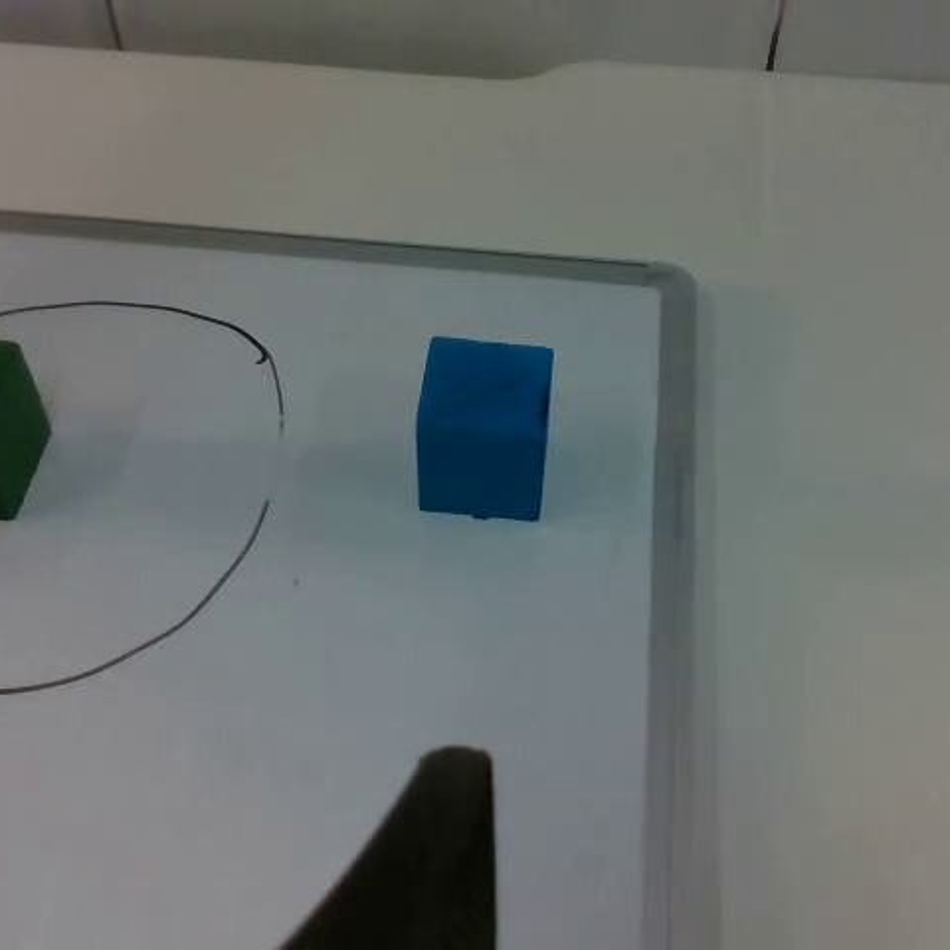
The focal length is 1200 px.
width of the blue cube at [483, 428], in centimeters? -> Probably around 4.9 centimeters.
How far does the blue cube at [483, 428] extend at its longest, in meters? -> About 0.068 meters, I think.
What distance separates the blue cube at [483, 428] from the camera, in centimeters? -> Roughly 44.2 centimeters from the viewpoint.
